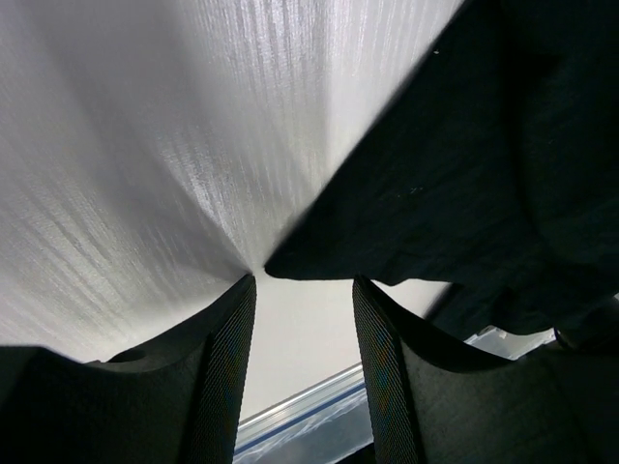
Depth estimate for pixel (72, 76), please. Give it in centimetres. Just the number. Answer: 6.9
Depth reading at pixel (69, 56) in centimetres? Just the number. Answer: 6.6
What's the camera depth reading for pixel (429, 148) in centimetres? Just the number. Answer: 13.3
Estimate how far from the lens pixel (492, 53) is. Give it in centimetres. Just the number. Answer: 11.2
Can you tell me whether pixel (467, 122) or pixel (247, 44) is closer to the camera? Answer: pixel (247, 44)
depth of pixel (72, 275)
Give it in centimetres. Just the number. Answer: 10.4
